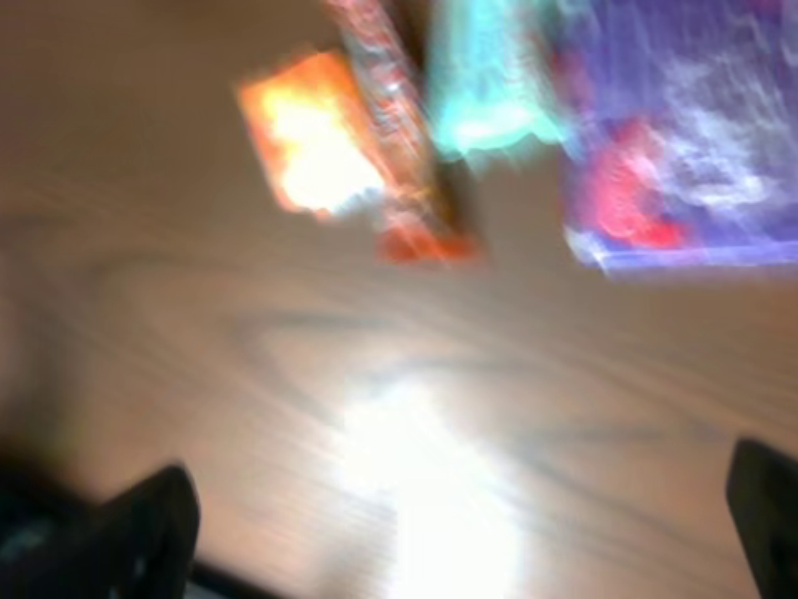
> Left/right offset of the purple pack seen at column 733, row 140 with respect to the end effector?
Right 11.4 cm
